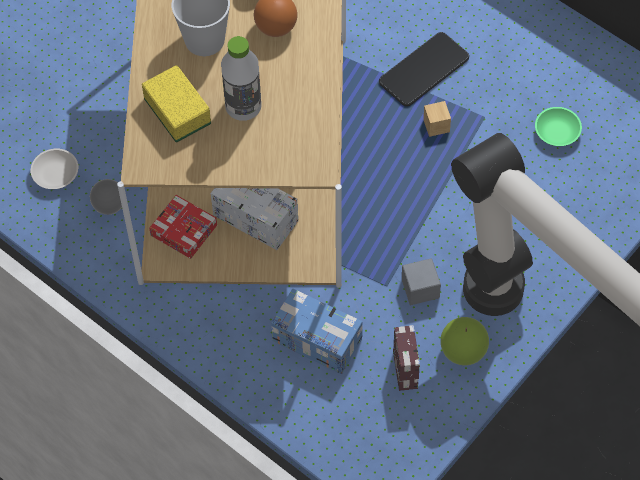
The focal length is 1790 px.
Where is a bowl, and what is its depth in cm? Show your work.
Pixel: (558, 126)
Edges: (535, 126), (581, 126)
Span in pixels = 581 - 535 = 46 px
Real span ≈ 7.7 cm
Depth = focal length × real span / span in pixels = 1790 × 7.7 / 46 = 299.6 cm
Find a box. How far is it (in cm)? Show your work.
Pixel: (183, 226)
Edges: (161, 213), (205, 239)
Span in pixels = √((205 - 161)² + (239 - 213)²) = 51 px
Real span ≈ 8.5 cm
Depth = focal length × real span / span in pixels = 1790 × 8.5 / 51 = 298.3 cm
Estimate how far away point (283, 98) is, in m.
2.688
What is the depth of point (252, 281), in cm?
287.4
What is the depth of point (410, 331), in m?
2.735
